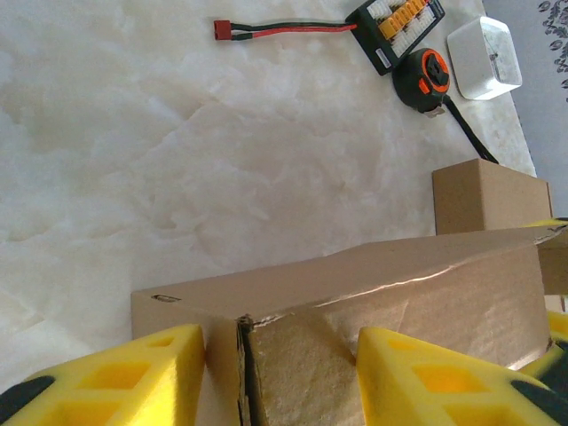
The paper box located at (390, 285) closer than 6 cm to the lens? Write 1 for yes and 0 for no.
0
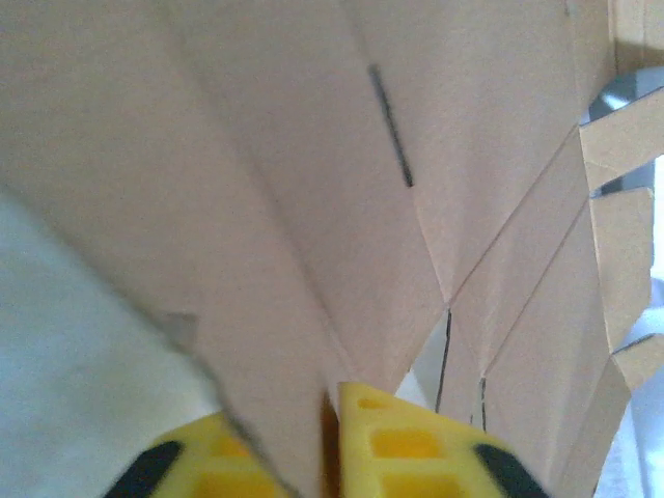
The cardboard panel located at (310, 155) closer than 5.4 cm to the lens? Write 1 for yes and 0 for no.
0
